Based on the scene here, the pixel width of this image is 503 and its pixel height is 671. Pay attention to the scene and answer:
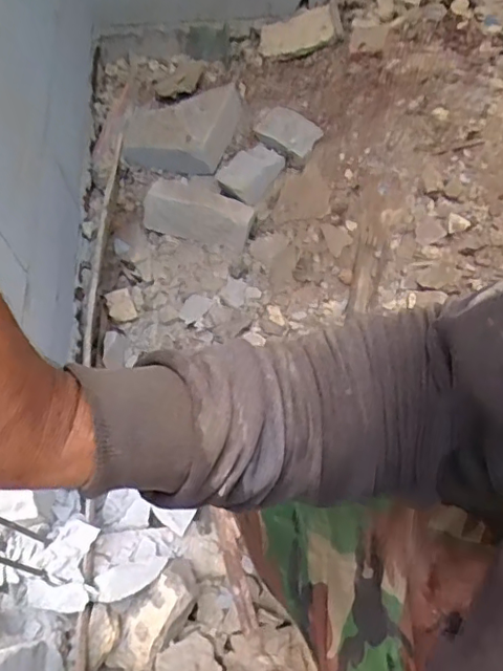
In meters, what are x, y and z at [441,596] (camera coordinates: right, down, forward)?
(0.145, 0.198, 0.448)

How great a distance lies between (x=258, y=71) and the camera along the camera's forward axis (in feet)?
4.447

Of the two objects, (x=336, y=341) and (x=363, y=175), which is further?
(x=363, y=175)

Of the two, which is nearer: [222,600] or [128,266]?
[222,600]

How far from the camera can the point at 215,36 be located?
143.8 centimetres

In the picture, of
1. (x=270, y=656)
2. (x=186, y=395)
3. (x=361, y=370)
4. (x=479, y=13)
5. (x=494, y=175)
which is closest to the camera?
(x=186, y=395)

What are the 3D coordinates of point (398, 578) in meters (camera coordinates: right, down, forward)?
(0.113, 0.185, 0.450)

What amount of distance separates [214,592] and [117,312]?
51.7 cm

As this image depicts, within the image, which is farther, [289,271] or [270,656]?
[289,271]

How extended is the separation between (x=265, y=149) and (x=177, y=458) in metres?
0.987

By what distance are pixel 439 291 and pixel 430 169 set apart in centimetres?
21.7

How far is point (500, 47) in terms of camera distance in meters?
1.164

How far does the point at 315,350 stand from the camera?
329mm

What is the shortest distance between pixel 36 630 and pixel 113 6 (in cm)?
129.5

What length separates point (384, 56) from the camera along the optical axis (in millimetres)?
1192

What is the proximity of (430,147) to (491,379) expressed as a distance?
87.1 centimetres

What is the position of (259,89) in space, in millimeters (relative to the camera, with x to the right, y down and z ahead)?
(17, -549, 1291)

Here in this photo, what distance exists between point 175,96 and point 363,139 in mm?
484

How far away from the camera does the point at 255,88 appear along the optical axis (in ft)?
4.258

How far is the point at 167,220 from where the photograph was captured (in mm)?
1100

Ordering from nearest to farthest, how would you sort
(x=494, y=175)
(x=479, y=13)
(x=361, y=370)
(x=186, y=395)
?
(x=186, y=395) → (x=361, y=370) → (x=494, y=175) → (x=479, y=13)

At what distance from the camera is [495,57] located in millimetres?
1159

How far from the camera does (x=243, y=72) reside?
1.375 meters
